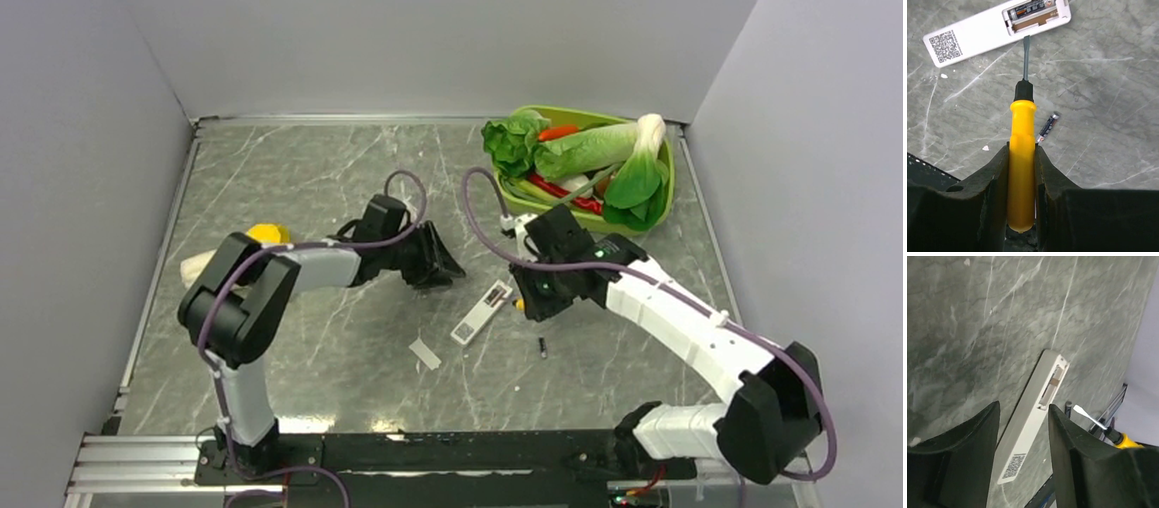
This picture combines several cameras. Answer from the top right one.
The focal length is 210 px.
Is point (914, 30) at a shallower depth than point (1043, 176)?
no

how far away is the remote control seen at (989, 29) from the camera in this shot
about 20.0 cm

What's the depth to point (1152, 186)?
about 29.1 cm

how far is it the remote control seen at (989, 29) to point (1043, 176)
about 16.7 cm

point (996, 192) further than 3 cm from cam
yes

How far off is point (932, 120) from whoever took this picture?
about 27.0 cm

